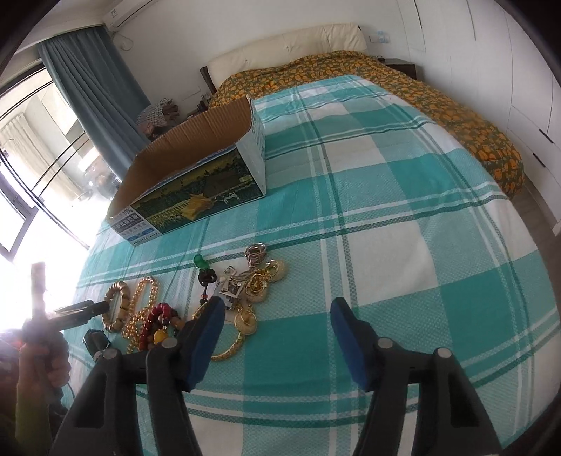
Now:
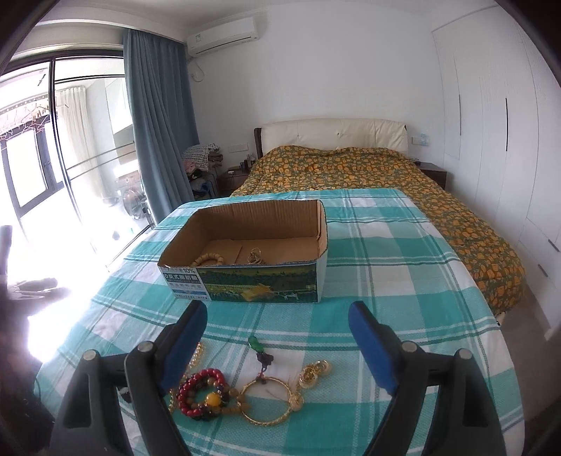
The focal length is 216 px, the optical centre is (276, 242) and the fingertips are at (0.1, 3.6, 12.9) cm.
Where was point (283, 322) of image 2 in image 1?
[228, 229]
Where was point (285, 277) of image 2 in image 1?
[212, 177]
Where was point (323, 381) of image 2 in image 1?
[278, 288]
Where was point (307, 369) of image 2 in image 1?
[255, 277]
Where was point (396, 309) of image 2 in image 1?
[362, 181]
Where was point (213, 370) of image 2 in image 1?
[160, 304]
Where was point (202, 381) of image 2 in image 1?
[155, 322]
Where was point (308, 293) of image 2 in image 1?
[246, 187]
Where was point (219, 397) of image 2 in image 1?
[166, 334]
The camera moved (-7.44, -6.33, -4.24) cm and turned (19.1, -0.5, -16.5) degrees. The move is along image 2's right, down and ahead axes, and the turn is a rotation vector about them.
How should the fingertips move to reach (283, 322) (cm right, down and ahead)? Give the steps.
In image 1: (228, 229)
Lens distortion: small
With the camera's turn undone = (228, 229) rotated by (-19.1, 0.5, 16.5) degrees = (224, 288)
Shift in x = 224 - 283 = -59 px
Pixels from centre = 224 - 276 = -52 px
Depth = (focal length · move right - pixels from centre · move ahead) / shift = (216 · (-7.44) - (-52) · (-4.24)) / (-59) = (-1607.04 - 220.48) / (-59) = -1827.52 / (-59) = 31.0 cm
Right of the camera ≈ 1.1 cm
Down from the camera ≈ 12.0 cm
From the fingertips = (right, down, depth) - fingertips = (1.1, 12.0, 31.0) - (0.1, 3.6, 12.9) = (1.0, 8.4, 18.1) cm
Between the fingers? no
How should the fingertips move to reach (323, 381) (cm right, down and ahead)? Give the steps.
In image 1: (278, 288)
Lens distortion: too large to triangulate
Depth by eye ≈ 21.7 cm
Right of the camera ≈ 5.6 cm
Down from the camera ≈ 16.7 cm
From the fingertips = (right, down, depth) - fingertips = (5.6, 16.7, 21.7) - (0.1, 3.6, 12.9) = (5.5, 13.1, 8.8) cm
Between the fingers? no
